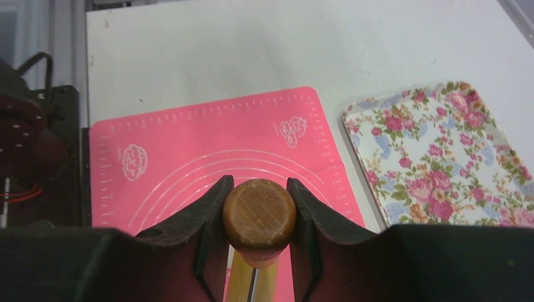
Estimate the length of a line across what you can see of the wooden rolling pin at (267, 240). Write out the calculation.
Real size ≈ 2.1 cm
Edges: (229, 240), (289, 240)
Apparent size = 289 - 229 = 60 px
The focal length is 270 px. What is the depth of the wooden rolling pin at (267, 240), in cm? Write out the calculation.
Depth = focal length · real size / apparent size = 270 · 2.1 / 60 = 9.4 cm
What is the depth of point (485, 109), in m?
0.383
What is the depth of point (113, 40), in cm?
39.7
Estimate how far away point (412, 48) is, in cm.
43.8
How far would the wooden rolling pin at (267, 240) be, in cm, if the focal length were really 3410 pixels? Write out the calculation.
Depth = focal length · real size / apparent size = 3410 · 2.1 / 60 = 119.3 cm
